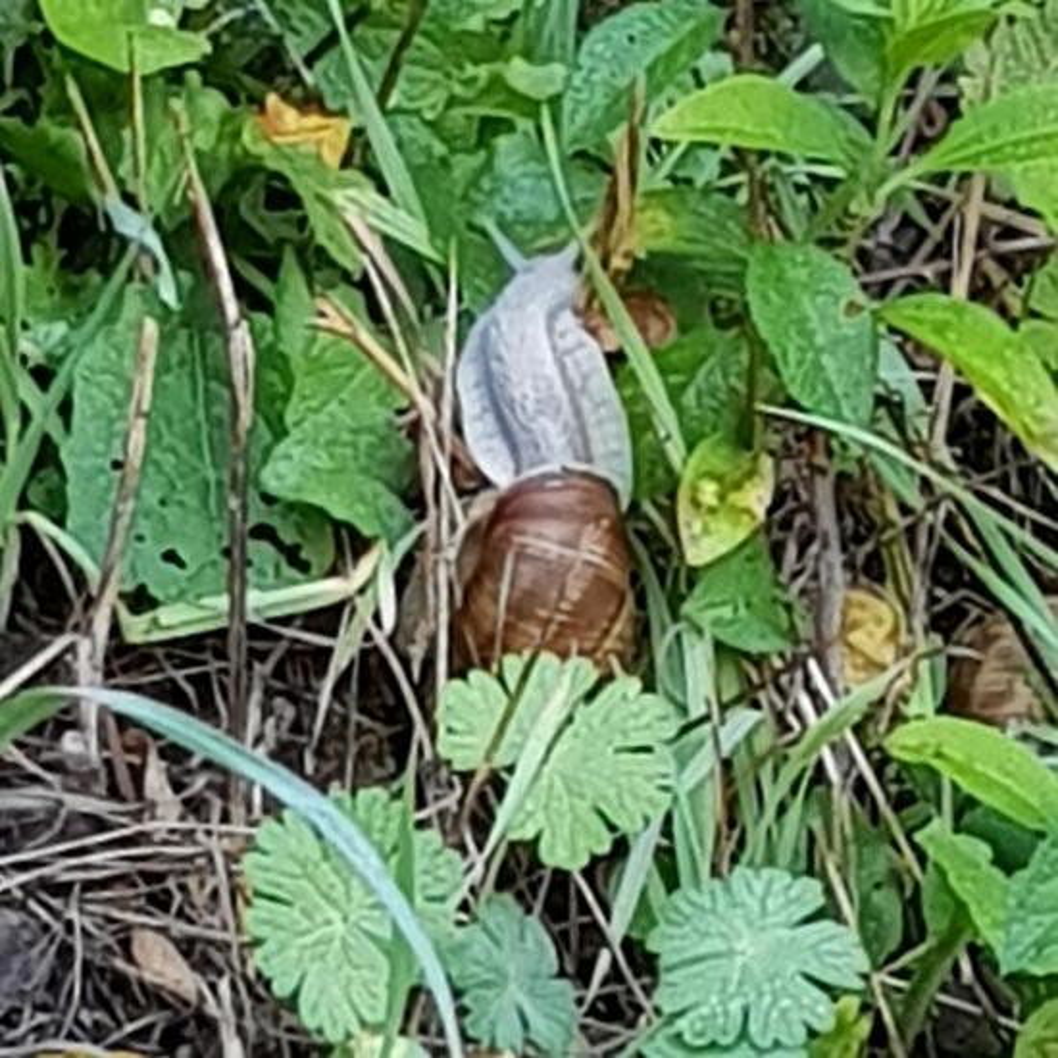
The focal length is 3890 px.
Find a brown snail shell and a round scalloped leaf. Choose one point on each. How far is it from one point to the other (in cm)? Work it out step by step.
Brown snail shell: at (547, 574), depth ≈ 71.1 cm
Round scalloped leaf: at (337, 914), depth ≈ 66.7 cm
Offset in the image plane ≈ 6.8 cm
Depth offset = 71.1 − 66.7 = 4.4 cm
Straight-line distance = √(offset in the image plane² + depth offset²) = √(6.8² + 4.4²) = 8.1 cm
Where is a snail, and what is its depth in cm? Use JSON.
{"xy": [543, 479], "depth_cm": 72.2}
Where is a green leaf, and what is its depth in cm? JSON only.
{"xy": [177, 468], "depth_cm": 72.6}
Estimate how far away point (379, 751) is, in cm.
71.7
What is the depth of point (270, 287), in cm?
74.9
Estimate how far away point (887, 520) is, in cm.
74.9
